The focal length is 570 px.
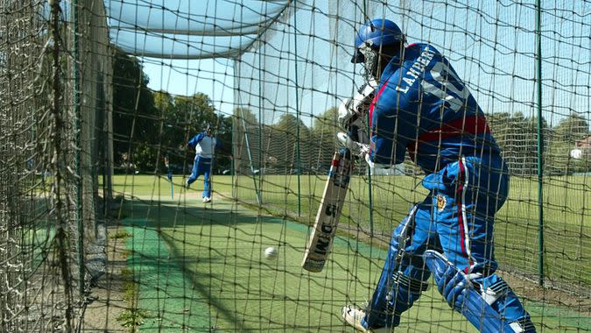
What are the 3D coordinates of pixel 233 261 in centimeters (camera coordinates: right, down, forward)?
(-69, 105, 628)

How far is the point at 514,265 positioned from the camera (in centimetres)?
604

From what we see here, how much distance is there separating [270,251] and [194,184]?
1201cm

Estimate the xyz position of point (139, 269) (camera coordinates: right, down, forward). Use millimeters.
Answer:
(-1385, 914, 5039)

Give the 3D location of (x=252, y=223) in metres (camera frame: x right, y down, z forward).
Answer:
(-0.74, 0.99, 9.77)

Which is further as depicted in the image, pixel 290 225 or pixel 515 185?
pixel 290 225

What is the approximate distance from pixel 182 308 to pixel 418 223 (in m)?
2.00

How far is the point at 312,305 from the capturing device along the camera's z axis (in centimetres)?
450

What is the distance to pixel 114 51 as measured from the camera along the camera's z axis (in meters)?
3.15

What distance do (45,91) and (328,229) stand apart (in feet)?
6.02

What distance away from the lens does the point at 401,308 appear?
11.0ft

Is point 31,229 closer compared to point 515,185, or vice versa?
point 31,229

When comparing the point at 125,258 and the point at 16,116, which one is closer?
the point at 16,116

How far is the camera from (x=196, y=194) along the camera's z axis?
677 inches

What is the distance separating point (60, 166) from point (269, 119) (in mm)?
7327

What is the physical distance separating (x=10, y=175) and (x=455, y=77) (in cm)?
256

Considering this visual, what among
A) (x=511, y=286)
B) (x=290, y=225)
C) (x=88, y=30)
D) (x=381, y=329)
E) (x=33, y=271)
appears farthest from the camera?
(x=290, y=225)

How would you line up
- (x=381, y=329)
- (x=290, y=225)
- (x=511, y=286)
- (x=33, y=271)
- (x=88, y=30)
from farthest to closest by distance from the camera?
(x=290, y=225) > (x=511, y=286) > (x=88, y=30) > (x=381, y=329) > (x=33, y=271)

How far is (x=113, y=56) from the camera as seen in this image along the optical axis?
285 cm

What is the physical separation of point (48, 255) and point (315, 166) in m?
6.96

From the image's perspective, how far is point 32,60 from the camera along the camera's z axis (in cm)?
287

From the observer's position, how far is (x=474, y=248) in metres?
2.96

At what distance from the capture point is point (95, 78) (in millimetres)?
5324
